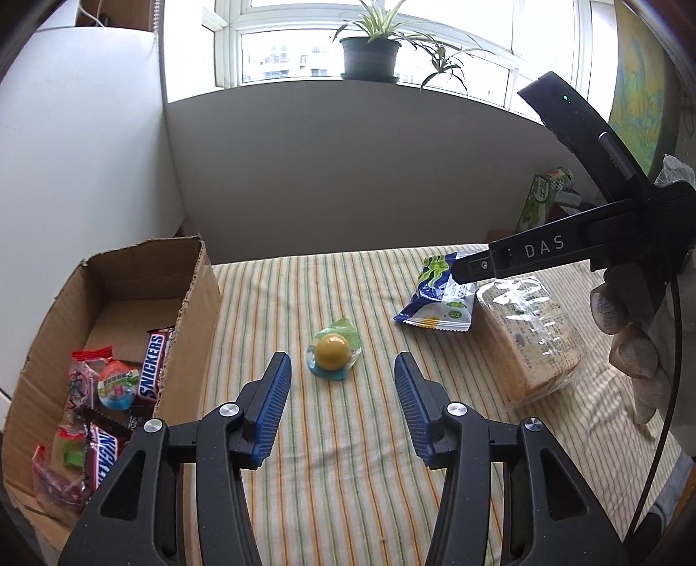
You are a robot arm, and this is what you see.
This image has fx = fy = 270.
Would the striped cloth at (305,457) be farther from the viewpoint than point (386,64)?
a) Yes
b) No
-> b)
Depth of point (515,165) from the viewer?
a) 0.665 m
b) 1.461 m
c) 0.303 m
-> a)
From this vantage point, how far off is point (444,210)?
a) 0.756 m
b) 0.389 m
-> a)
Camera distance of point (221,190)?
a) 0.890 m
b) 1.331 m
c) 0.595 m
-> c)
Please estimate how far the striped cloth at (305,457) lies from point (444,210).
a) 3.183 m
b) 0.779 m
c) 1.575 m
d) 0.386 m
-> b)
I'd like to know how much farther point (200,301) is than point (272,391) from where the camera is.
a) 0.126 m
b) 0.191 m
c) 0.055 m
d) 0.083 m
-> d)
